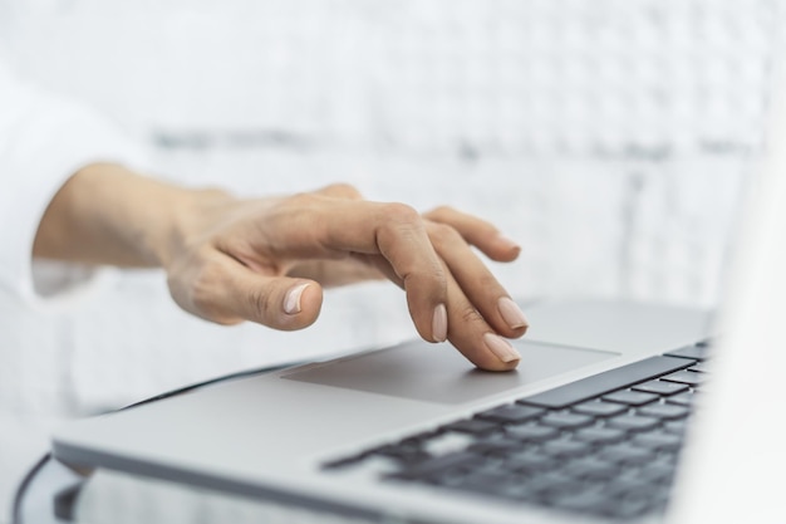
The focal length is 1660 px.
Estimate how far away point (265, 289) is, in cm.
68.0
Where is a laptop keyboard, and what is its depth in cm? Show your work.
Location: (561, 441)
Edge pixels: (324, 468), (686, 419)
Apparent size = √((686 − 324)² + (468 − 419)²) = 365 px
Real size ≈ 11.3 cm
Distance = focal length × real size / apparent size = 1660 × 11.3 / 365 = 51.4 cm
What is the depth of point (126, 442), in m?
0.531
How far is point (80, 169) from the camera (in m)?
0.873
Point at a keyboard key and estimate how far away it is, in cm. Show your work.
Location: (605, 382)
Edge pixels: (519, 401), (689, 362)
Apparent size = √((689 − 519)² + (401 − 362)²) = 174 px
Real size ≈ 6.4 cm
Distance = focal length × real size / apparent size = 1660 × 6.4 / 174 = 61.1 cm
